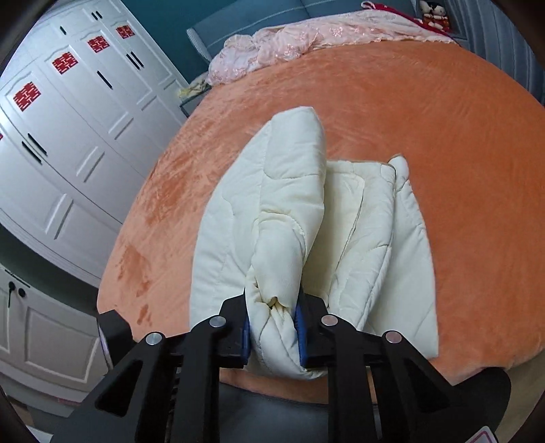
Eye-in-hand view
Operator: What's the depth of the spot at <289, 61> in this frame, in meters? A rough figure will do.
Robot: 0.92 m
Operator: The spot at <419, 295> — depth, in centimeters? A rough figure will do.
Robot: 15 cm
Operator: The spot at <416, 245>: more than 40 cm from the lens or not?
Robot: no
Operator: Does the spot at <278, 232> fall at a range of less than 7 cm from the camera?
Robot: no
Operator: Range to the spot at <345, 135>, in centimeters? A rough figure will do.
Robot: 38 cm
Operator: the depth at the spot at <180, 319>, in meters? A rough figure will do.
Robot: 0.32 m
